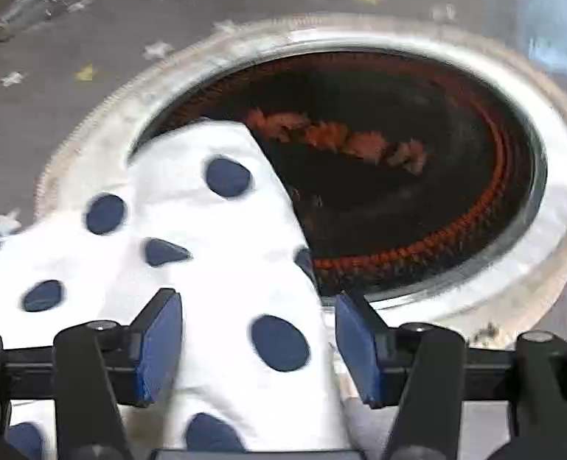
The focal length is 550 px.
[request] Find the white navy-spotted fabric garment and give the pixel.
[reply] column 183, row 247
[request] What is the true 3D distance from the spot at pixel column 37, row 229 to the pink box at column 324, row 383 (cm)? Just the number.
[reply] No pink box in this image
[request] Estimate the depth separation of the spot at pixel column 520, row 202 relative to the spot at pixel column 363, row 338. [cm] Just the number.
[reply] 15.4
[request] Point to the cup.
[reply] Not in this picture
